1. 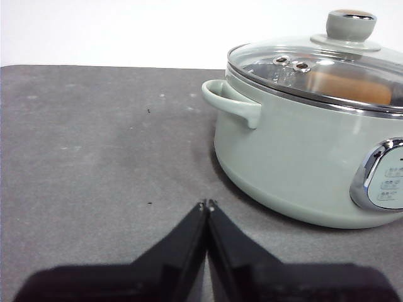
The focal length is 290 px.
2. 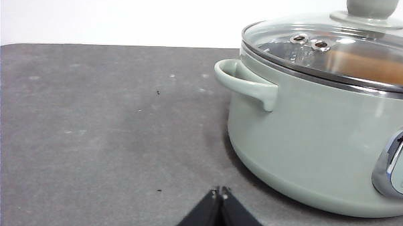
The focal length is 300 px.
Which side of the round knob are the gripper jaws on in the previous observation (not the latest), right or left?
left

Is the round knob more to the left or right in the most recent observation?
right

